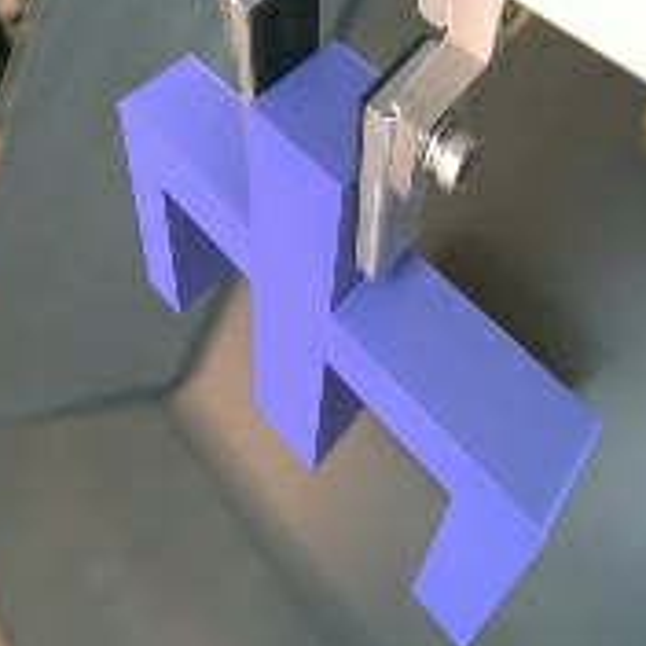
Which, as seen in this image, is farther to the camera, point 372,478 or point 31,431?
point 31,431

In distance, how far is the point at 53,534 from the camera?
18.93 inches

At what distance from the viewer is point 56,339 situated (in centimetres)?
50.9

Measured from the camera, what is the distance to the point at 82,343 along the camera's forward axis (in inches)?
20.15

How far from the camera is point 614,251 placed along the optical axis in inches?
14.66

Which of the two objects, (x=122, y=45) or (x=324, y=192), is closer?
(x=324, y=192)

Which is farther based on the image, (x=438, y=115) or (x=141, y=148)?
(x=141, y=148)

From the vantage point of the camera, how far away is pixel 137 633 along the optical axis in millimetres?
448

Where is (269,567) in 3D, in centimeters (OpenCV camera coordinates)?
(-4.5, 15.3, 48.1)

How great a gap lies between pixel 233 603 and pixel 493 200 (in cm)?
31.0

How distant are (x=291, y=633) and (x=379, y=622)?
7.1cm

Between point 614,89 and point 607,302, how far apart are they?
10.3 cm

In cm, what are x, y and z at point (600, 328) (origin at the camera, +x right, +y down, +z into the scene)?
(17.8, 0.2, 37.5)

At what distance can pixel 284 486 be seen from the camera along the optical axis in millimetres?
487

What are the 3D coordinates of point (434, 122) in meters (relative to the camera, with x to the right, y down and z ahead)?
(0.021, -0.028, 0.107)

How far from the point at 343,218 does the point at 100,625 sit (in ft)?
1.375

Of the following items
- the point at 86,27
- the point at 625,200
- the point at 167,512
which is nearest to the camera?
the point at 625,200

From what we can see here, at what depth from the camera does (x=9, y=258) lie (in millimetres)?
483

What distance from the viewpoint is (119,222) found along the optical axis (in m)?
0.485

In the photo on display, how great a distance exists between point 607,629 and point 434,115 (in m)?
0.353

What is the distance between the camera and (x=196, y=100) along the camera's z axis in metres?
0.182

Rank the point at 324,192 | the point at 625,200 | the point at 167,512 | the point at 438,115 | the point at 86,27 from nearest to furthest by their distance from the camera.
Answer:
the point at 438,115 → the point at 324,192 → the point at 625,200 → the point at 86,27 → the point at 167,512

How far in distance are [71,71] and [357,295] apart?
0.393 metres
